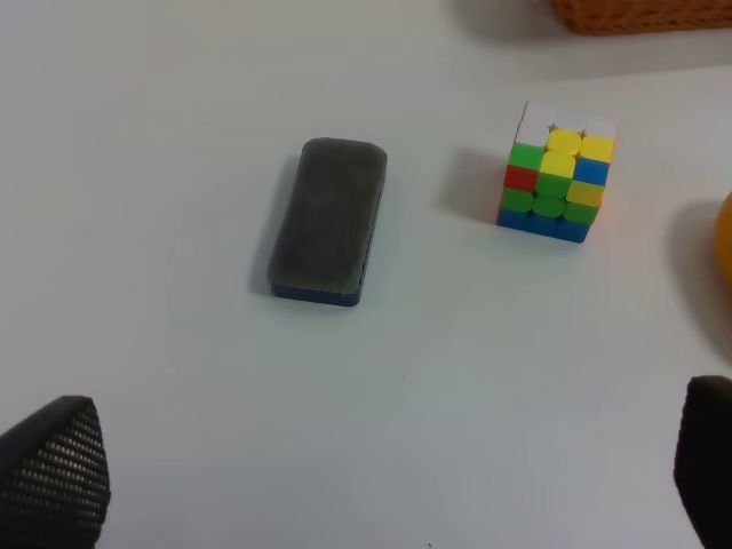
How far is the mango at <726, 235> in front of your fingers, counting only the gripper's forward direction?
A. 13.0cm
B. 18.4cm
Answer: B.
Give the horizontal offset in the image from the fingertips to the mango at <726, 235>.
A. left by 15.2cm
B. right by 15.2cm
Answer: B.
